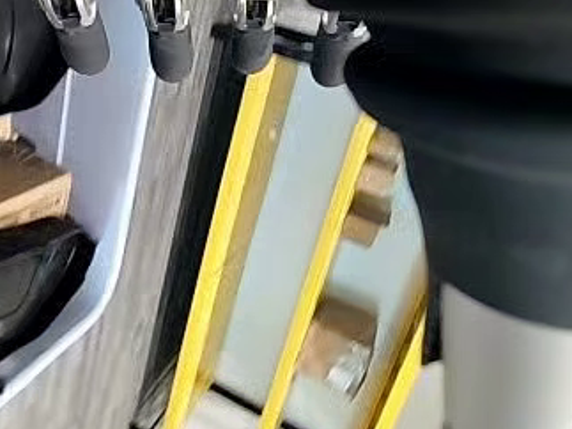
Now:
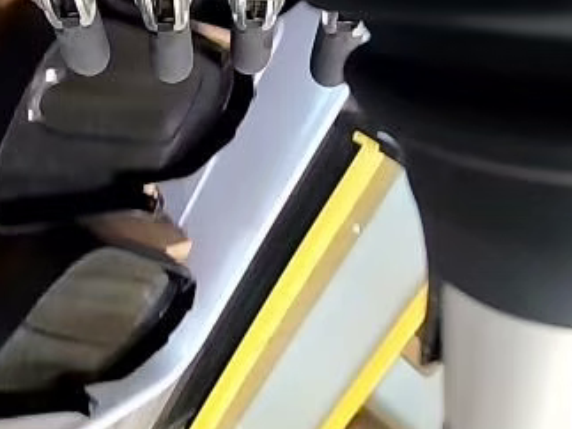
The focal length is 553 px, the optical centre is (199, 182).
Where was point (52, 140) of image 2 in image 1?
out of view
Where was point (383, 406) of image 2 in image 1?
[340, 287]
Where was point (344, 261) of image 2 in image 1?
[270, 167]
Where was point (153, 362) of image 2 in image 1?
[73, 300]
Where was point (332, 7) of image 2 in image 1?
on the gripper
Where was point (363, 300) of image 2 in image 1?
[297, 197]
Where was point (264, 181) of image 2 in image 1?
[123, 88]
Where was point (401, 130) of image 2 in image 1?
on the gripper
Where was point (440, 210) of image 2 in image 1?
on the gripper
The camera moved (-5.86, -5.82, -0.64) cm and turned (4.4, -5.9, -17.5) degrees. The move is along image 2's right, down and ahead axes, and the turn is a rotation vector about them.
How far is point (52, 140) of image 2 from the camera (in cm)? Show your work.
Same point in image 1: out of view, so can't triangulate
Estimated depth ≈ 38.4 cm
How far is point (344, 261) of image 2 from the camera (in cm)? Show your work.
Same point in image 1: (270, 167)
Lens distortion: small
Without the rotation = (270, 167) rotated by (-4.4, 5.9, 17.5) degrees = (323, 240)
Shift in x = 323 - 344 = -21 px
Pixels from centre = 323 - 199 = 124 px
Depth = (focal length × move right - pixels from centre × move ahead) / shift = (553 × (-5.86) - 124 × (-0.64)) / (-21) = (-3240.58 - (-79.36)) / (-21) = -3161.22 / (-21) = 150.5 cm
